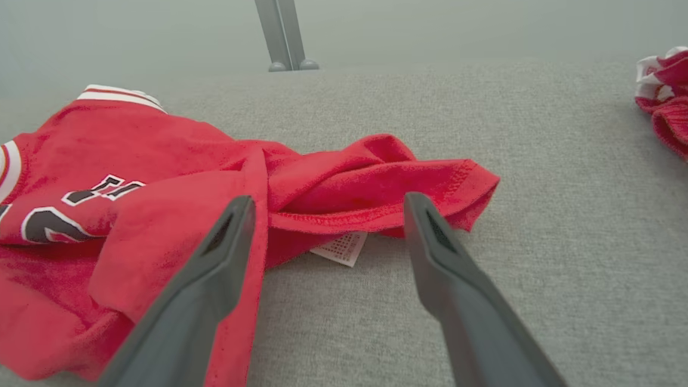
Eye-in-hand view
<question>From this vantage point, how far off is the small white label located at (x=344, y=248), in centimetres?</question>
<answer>21.8 cm</answer>
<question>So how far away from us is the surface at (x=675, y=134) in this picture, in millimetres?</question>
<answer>224 mm</answer>
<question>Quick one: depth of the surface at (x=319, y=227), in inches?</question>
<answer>7.2 in</answer>
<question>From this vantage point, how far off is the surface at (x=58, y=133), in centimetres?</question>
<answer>29.9 cm</answer>
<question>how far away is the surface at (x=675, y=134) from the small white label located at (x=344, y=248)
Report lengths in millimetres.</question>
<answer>204 mm</answer>
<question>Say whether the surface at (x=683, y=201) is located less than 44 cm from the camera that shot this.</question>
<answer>Yes</answer>
